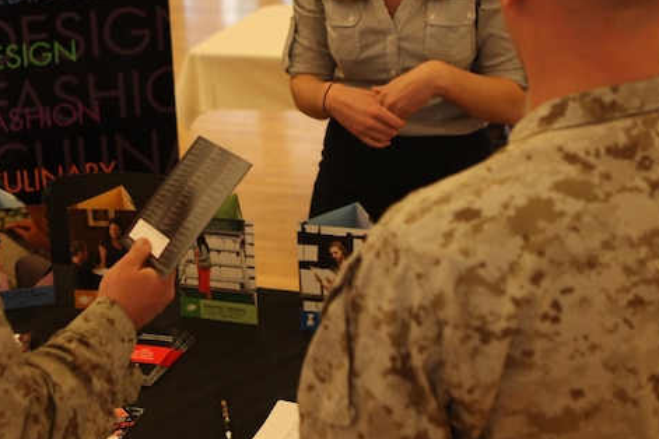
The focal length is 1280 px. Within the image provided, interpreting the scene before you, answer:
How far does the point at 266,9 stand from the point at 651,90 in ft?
13.5

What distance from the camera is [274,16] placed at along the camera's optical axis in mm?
5070

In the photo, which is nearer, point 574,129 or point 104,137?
point 574,129

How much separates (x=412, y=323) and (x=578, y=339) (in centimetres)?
14

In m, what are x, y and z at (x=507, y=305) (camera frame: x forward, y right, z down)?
(1.07, 0.15, 0.07)

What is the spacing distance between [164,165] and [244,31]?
5.53ft

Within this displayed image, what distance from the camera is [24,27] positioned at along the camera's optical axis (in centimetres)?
293

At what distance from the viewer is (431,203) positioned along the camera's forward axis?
1.10 metres

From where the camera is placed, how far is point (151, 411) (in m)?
2.09

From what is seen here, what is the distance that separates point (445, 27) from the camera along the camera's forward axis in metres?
2.48

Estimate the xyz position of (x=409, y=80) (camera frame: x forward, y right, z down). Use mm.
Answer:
(2424, 151, -264)

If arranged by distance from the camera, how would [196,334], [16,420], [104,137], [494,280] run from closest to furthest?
[494,280] → [16,420] → [196,334] → [104,137]

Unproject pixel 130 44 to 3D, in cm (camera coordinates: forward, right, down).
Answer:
(305, -48, -42)

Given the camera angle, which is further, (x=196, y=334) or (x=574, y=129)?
(x=196, y=334)

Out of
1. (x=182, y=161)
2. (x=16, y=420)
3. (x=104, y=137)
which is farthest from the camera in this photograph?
(x=104, y=137)

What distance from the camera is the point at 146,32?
305cm

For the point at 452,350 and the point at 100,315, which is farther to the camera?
the point at 100,315

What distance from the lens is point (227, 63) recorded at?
4488 millimetres

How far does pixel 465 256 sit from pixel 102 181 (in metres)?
1.38

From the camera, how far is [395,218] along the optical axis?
1118 millimetres

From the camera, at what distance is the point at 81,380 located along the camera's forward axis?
1478 millimetres

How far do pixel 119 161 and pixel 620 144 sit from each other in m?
2.16

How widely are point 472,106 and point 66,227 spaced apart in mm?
812
